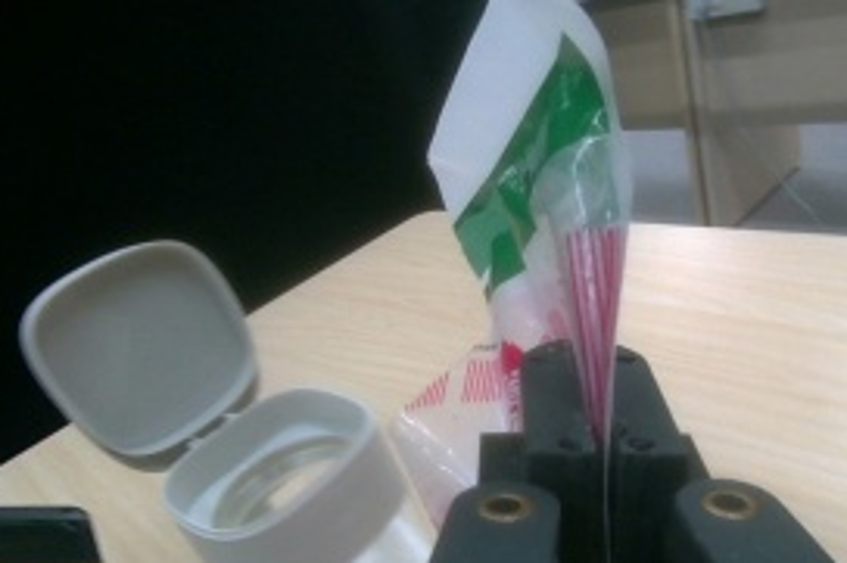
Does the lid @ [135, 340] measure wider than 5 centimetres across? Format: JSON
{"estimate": true}
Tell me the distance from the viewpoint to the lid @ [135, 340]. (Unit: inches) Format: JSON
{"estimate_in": 10.1}
